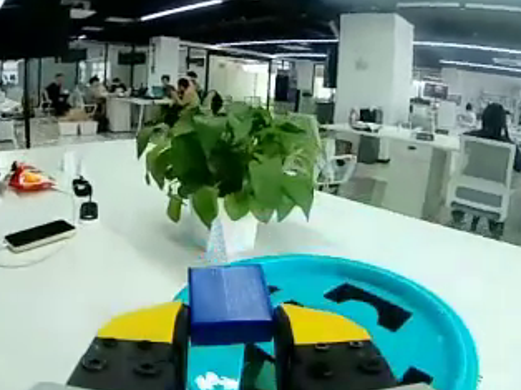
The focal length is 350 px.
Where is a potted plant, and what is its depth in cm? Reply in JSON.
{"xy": [241, 163], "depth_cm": 61.1}
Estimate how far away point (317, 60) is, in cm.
575.7
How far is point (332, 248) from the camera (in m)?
0.732
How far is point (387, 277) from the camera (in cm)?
24.1
